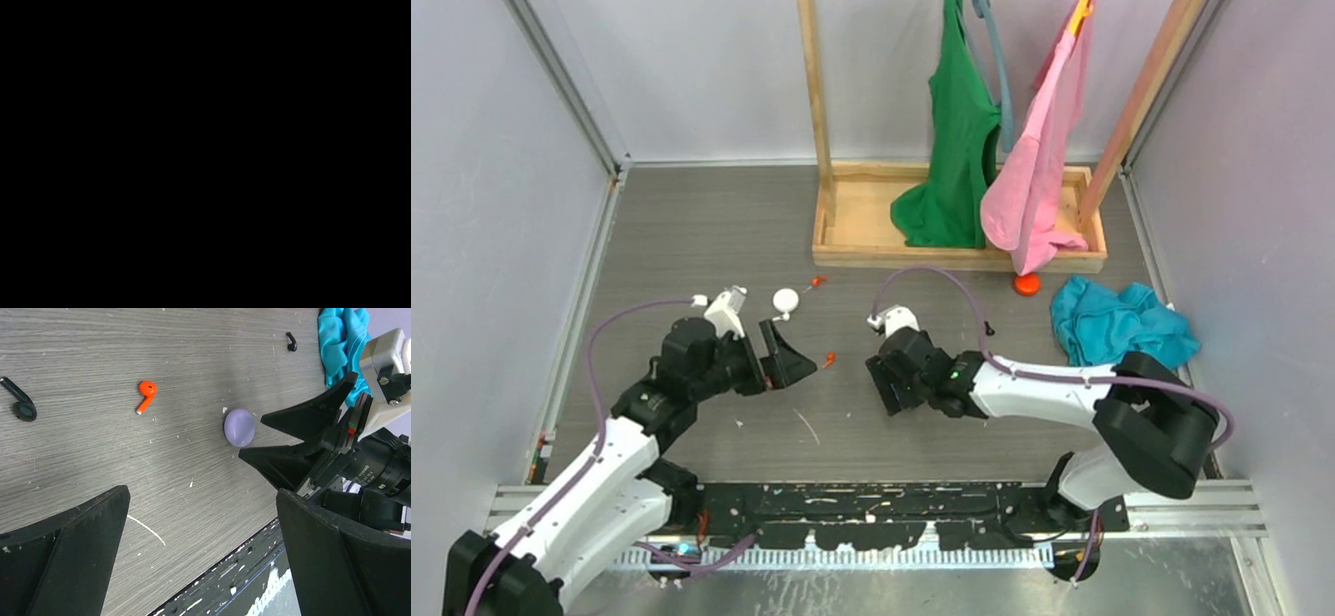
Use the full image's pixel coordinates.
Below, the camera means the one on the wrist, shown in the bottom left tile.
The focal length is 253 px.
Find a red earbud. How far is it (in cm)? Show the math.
Position in the image: (147, 395)
Edge pixels: (146, 409), (148, 381)
Size in pixels = sqrt((148 - 146)**2 + (409 - 381)**2) = 28 px
Physical size ~ 2.6 cm
Distance from the camera = focal length * physical size / size in pixels = 253 * 2.6 / 28 = 23.5 cm
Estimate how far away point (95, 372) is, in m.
0.212
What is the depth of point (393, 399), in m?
0.184
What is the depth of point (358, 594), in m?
0.071
